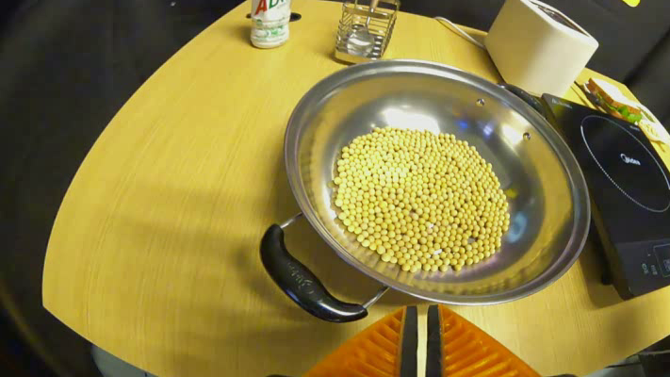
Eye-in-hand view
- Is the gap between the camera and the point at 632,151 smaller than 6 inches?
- no
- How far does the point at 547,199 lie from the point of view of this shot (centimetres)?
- It's 23.9 centimetres away.
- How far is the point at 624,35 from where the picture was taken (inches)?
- The depth is 21.3 inches.
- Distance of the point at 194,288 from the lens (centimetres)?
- Roughly 21.5 centimetres from the viewpoint.
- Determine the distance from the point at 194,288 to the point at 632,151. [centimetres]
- Around 59.0 centimetres.
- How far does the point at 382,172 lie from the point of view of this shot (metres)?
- 0.283 metres or so.
